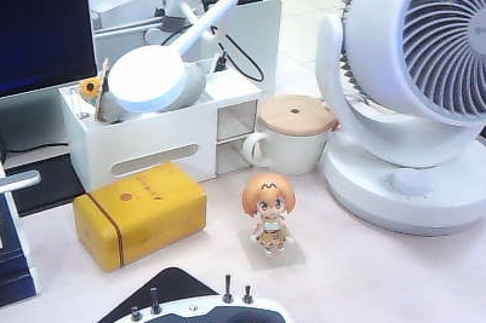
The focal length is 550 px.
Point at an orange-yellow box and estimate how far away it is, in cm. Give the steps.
Pixel: (142, 212)
Edges: (80, 240), (203, 188)
Apparent size = √((203 - 80)² + (240 - 188)²) = 134 px
True size ≈ 15.3 cm
Distance from the camera = focal length · true size / apparent size = 550 · 15.3 / 134 = 62.8 cm
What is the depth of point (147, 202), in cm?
61.7
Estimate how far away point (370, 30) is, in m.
0.56
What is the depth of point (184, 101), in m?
0.67
